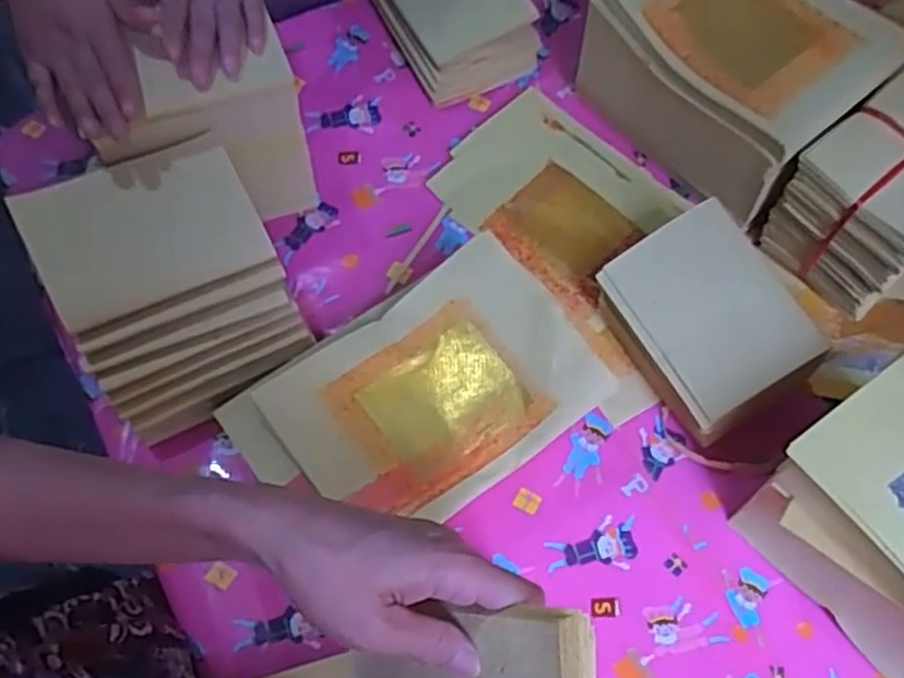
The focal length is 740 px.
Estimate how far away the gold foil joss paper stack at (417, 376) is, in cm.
56.8
